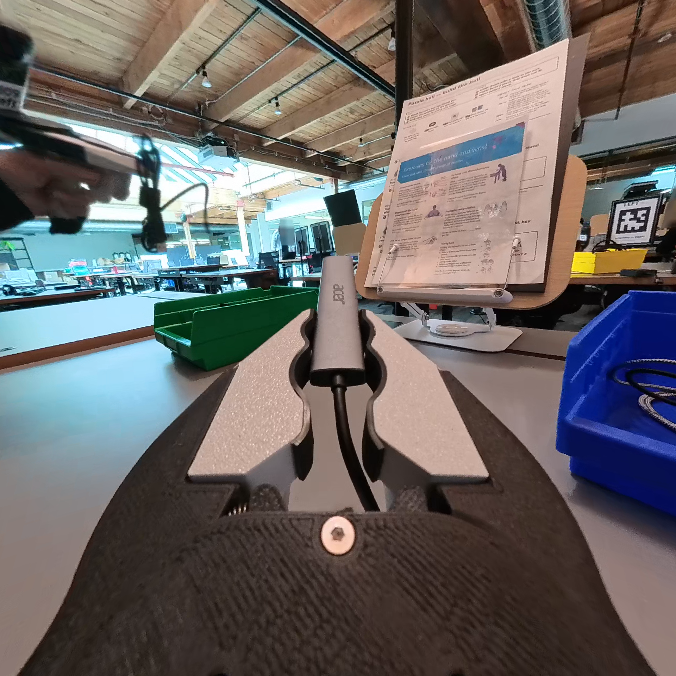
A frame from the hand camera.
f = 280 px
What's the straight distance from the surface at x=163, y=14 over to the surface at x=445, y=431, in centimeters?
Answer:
489.5
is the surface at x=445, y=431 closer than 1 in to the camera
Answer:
No
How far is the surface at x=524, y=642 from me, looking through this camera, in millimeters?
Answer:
39
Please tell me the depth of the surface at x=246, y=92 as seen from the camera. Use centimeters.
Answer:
422.7
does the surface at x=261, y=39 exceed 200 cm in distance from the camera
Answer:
Yes
